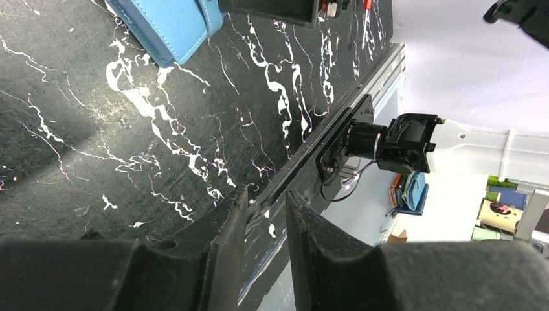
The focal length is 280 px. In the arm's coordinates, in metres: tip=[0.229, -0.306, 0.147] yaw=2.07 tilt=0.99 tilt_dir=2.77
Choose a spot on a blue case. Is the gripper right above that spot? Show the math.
Blue case: pixel (170, 25)
Spot straight below the gripper: (143, 147)
Offset right in the image ≈ 0.021 m
Offset up in the image ≈ 0.092 m
Image right, in the arm's axes = (cos(yaw), sin(yaw)) = (cos(2.07), sin(2.07)) = (-0.479, 0.878)
Image up, in the arm's axes = (-sin(yaw), cos(yaw)) = (-0.878, -0.479)
Move = offset right × image right + offset up × image up = 0.021 × (-0.479, 0.878) + 0.092 × (-0.878, -0.479) = (-0.091, -0.026) m
New position = tip + move = (0.229, -0.306) + (-0.091, -0.026) = (0.138, -0.332) m
Length of the move = √((-0.091)² + (-0.026)²) = 0.095 m
Lined up (within 0.02 m)? 0.095 ≥ 0.02, so no
